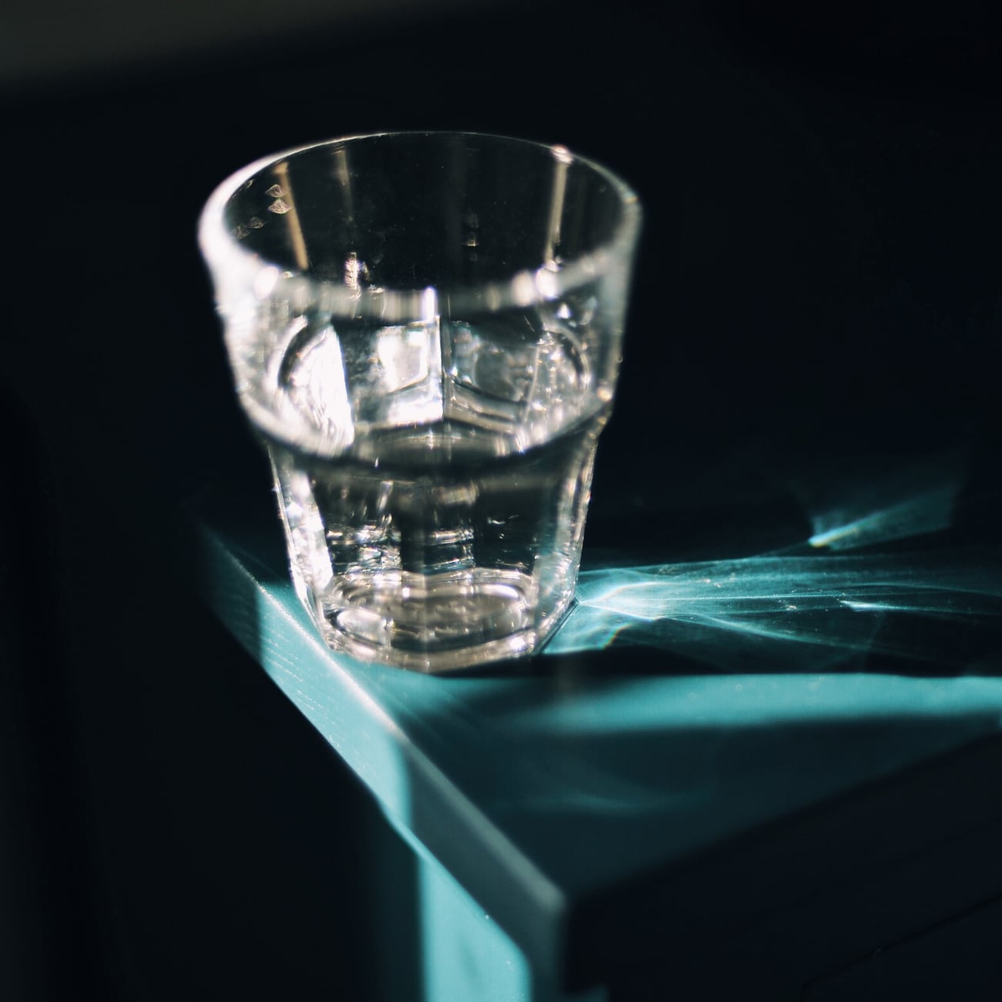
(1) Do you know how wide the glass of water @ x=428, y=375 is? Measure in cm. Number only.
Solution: 7.6
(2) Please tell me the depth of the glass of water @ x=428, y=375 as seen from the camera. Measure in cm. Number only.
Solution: 50.3
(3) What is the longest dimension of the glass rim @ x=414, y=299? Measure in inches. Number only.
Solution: 3.1
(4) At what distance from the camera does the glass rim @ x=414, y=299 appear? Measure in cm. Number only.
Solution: 43.4
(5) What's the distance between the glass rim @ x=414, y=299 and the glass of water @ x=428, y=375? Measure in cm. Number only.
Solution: 7.0
